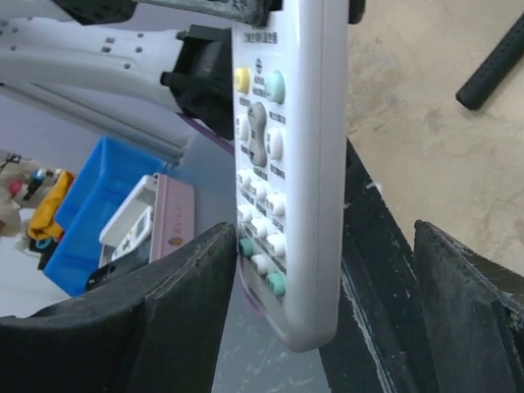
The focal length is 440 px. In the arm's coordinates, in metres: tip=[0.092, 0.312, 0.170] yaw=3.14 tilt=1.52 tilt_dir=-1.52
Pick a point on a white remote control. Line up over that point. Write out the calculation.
White remote control: pixel (289, 54)
Going straight down, the gripper lands at: (322, 232)
Offset right in the picture ≈ 0.047 m (measured parallel to the ground, though from here the point appears left of the landing spot)
Offset up in the picture ≈ 0.007 m
Picture right, in the arm's axes = (cos(yaw), sin(yaw)) = (cos(3.14), sin(3.14)) = (-1.000, 0.002)
Picture up, in the arm's axes = (-sin(yaw), cos(yaw)) = (-0.002, -1.000)
Move = offset right × picture right + offset up × picture up = 0.047 × (-1.000, 0.002) + 0.007 × (-0.002, -1.000) = (-0.047, -0.007) m
Target = tip + move = (0.092, 0.312) + (-0.047, -0.007) = (0.045, 0.305) m
Length of the move = √((-0.047)² + (-0.007)²) = 0.048 m
Lined up before the move (within 0.02 m)? 0.048 ≥ 0.02, so no
